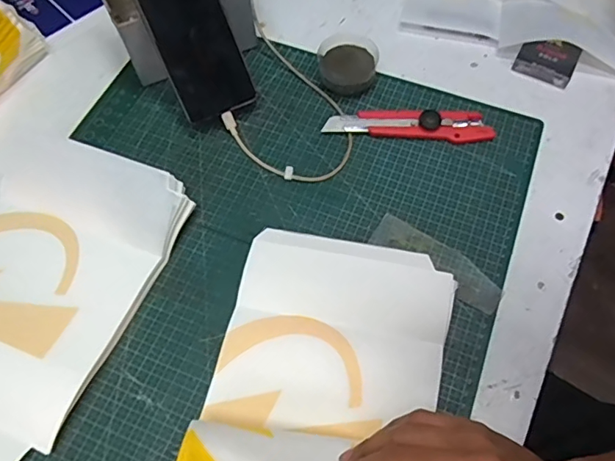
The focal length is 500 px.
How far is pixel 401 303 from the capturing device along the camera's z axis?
1.364 feet

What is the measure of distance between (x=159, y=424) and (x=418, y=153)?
1.118 feet

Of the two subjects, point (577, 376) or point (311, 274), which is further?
point (577, 376)

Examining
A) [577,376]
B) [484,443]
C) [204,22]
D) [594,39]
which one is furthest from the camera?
[577,376]

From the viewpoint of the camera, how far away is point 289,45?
583 mm

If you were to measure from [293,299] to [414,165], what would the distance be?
186 millimetres

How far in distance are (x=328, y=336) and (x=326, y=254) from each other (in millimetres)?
70

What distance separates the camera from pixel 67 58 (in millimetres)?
585

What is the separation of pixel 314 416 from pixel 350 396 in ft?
0.105

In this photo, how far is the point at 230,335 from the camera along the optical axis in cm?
41.6

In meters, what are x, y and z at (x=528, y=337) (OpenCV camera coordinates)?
(0.187, 0.090, 0.419)

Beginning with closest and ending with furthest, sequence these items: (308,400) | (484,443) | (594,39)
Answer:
(484,443) → (308,400) → (594,39)

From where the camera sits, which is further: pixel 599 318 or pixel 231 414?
pixel 599 318

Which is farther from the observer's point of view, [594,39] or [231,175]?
[594,39]

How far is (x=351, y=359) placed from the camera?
1.316 feet

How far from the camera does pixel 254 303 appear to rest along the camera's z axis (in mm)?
426

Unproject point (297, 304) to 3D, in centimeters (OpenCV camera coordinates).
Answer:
(-0.8, 6.2, 42.3)

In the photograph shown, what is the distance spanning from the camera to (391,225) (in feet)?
1.532

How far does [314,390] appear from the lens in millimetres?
391

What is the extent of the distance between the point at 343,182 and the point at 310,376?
190 millimetres

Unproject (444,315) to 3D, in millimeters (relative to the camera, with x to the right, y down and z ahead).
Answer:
(112, 70, 409)

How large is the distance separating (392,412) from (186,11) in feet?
1.332

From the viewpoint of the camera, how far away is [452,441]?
0.276 m
